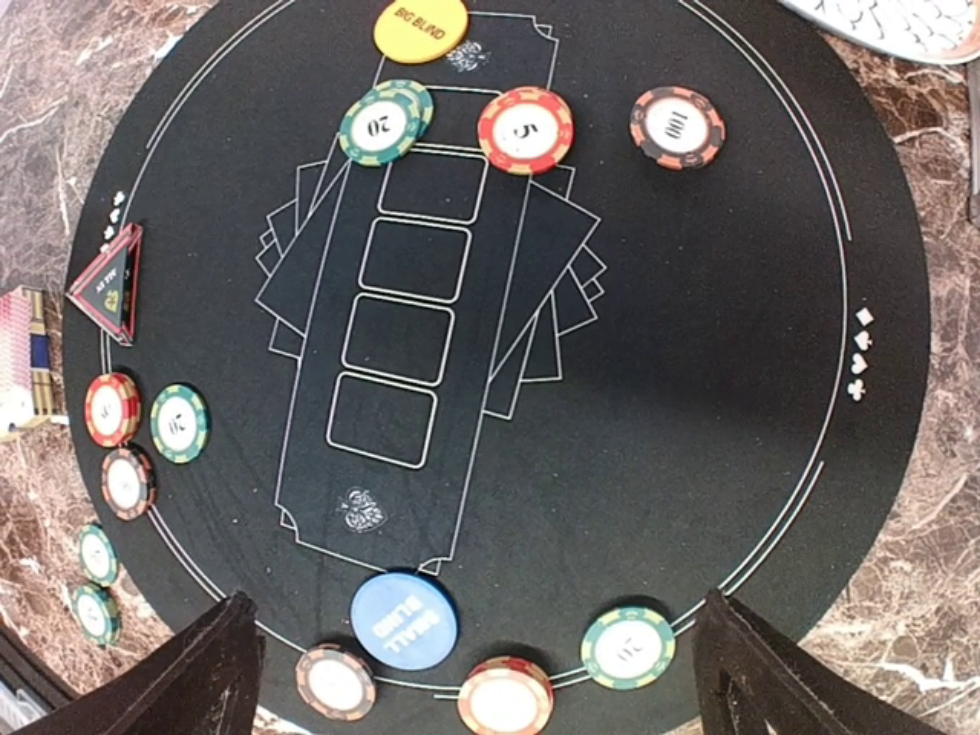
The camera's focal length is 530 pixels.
Operator: Tell me whether the orange button at <420, 26> is above or below the gripper axis in the wrist view, and how far. Reply in plain English.
Robot: Looking through the wrist camera, the vertical separation between the gripper's forward line and the orange button at <420, 26> is 14.6 cm up.
Operator: How far forward is the orange button at <420, 26>, measured from the fingertips along where the gripper points? Reply in plain English.
Robot: Projected onto the approach axis, the distance from the fingertips to the orange button at <420, 26> comes to 21.8 cm.
Operator: What lateral offset do the fingertips have to make up to be aligned with the blue button at <403, 616>? Reply in plain English.
Robot: Taken left-right from the claw, the blue button at <403, 616> is located 3.2 cm left.
Operator: In order to align with the orange button at <420, 26>, should the arm translate left or right? Reply in plain English.
Robot: With the gripper as reference, the orange button at <420, 26> sits to the left.
Operator: 10 cm forward along the gripper axis — would that still leave it short of the blue button at <403, 616>? Return a boolean.
Robot: False
